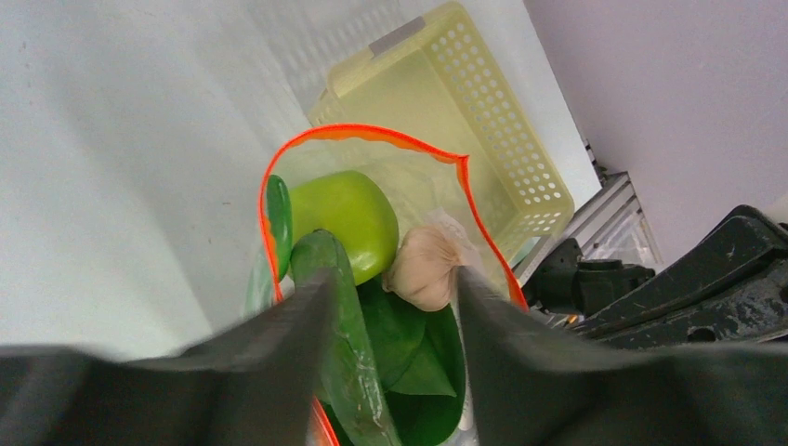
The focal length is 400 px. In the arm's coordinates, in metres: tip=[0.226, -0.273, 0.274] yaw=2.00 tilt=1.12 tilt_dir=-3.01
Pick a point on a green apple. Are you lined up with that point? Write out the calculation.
Green apple: pixel (340, 202)
Where the gripper would land if lowered straight down: (250, 284)
Offset right in the picture ~ 0.015 m
Offset up in the picture ~ 0.046 m
Picture right, in the arm's axes = (cos(yaw), sin(yaw)) = (cos(2.00), sin(2.00)) = (-0.416, 0.909)
Picture up, in the arm's axes = (-sin(yaw), cos(yaw)) = (-0.909, -0.416)
Move = offset right * picture right + offset up * picture up = 0.015 * (-0.416, 0.909) + 0.046 * (-0.909, -0.416) = (-0.048, -0.006) m
New position = tip + move = (0.226, -0.273) + (-0.048, -0.006) = (0.178, -0.279) m
Length of the move = sqrt((-0.048)**2 + (-0.006)**2) = 0.048 m
Lined up (within 0.02 m)? 0.048 >= 0.02, so no
